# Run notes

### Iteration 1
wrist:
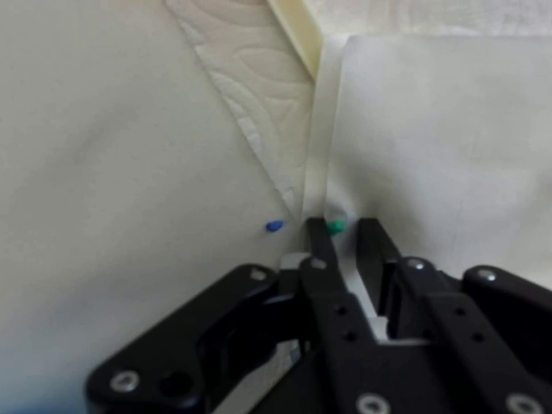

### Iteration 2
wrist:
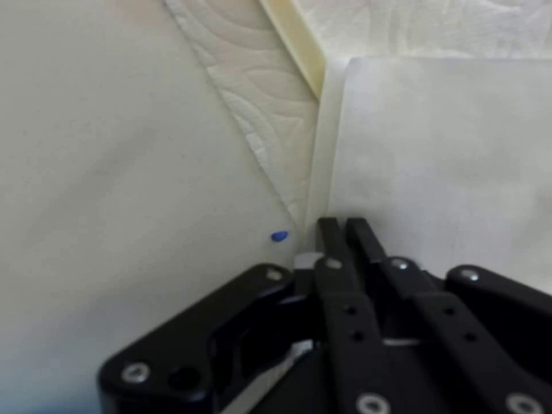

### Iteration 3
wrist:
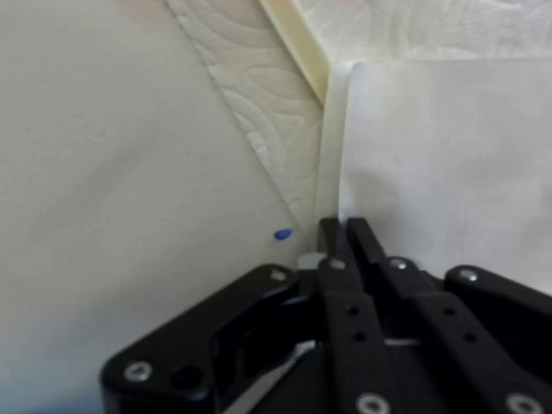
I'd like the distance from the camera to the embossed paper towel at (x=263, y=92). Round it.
15 cm from the camera.
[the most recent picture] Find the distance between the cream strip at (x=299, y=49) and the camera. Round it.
The depth is 14 cm.
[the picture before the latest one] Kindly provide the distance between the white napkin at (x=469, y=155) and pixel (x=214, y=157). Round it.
Straight line: 10 cm.
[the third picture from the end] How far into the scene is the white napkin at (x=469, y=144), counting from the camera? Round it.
About 16 cm from the camera.
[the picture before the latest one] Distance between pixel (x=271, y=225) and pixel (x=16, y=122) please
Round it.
~10 cm
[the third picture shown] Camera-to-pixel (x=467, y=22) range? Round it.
Approximately 14 cm.
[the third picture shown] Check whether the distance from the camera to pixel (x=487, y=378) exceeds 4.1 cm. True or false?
True
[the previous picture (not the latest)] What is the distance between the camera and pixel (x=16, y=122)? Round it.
The camera is 15 cm from pixel (x=16, y=122).
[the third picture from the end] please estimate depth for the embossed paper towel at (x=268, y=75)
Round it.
It's about 14 cm away.
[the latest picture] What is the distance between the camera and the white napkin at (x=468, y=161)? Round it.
16 cm, roughly.
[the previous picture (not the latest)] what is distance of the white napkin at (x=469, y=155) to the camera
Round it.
The depth is 16 cm.
